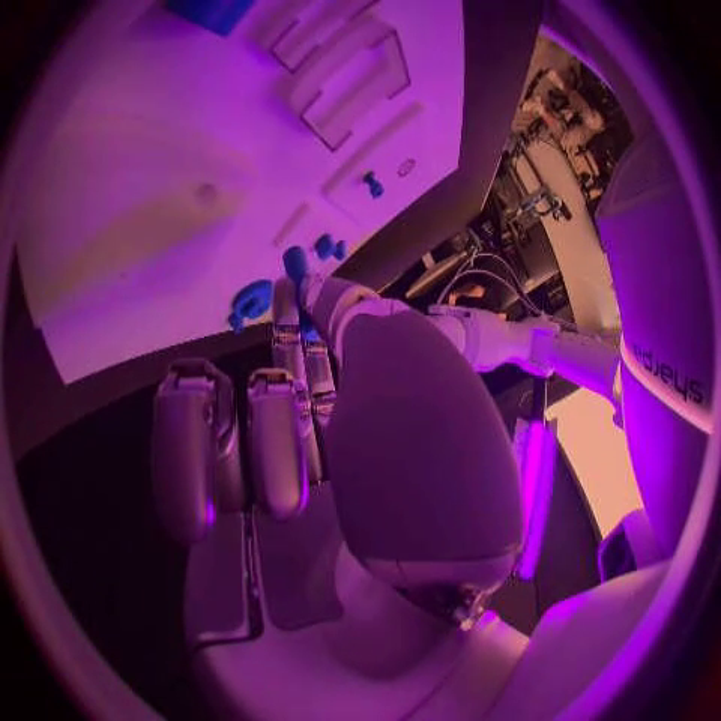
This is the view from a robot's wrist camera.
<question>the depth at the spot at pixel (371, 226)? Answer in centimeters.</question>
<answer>The camera is 27.5cm from the spot at pixel (371, 226).</answer>
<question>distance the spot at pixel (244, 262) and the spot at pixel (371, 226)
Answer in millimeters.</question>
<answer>Around 185mm, point to point.</answer>
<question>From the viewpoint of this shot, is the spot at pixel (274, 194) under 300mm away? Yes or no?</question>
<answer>Yes</answer>
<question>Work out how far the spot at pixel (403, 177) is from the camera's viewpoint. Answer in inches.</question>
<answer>The depth is 7.8in.</answer>
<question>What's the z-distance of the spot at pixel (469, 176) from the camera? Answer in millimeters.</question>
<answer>It's 277mm away.</answer>
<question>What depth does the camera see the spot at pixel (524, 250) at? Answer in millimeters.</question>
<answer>Roughly 1034mm from the viewpoint.</answer>
